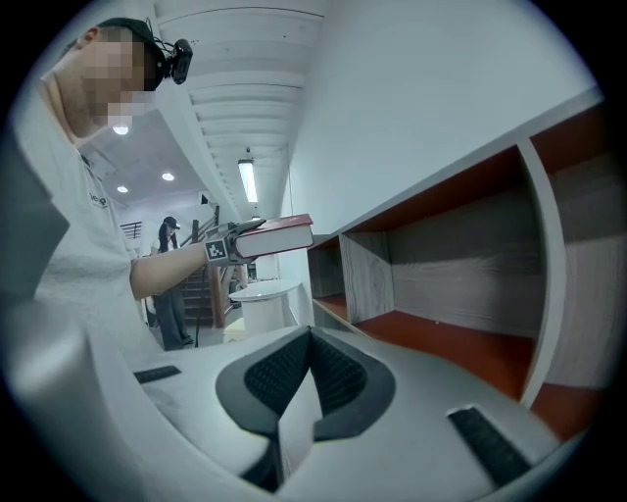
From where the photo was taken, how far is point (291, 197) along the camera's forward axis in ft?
5.36

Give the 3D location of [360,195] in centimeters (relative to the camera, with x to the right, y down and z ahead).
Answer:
(15.0, -17.9, 45.1)

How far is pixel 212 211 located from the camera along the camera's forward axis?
173.63 inches

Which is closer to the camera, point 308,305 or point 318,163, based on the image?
point 318,163

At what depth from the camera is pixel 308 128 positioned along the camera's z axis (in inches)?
35.04

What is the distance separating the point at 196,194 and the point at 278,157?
3804 mm

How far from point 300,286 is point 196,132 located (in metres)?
2.08

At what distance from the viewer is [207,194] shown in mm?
4081

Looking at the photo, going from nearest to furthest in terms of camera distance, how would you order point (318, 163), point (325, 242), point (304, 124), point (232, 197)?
1. point (325, 242)
2. point (318, 163)
3. point (304, 124)
4. point (232, 197)

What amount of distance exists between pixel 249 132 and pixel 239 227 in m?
1.85

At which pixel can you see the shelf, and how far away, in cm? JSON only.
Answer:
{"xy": [441, 265], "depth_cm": 21.2}

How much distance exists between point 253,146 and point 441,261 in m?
2.32

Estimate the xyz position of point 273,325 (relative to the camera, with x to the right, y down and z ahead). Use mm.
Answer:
(-263, 489, 894)

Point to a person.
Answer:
(170,284)

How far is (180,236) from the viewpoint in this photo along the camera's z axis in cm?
332.4

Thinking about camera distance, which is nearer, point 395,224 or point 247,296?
point 395,224

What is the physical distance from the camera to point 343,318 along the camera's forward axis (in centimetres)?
32.9

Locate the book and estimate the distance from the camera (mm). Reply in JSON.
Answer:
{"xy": [279, 235], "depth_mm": 357}

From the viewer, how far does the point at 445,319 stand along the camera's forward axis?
0.649ft

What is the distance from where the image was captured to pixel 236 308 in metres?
3.08
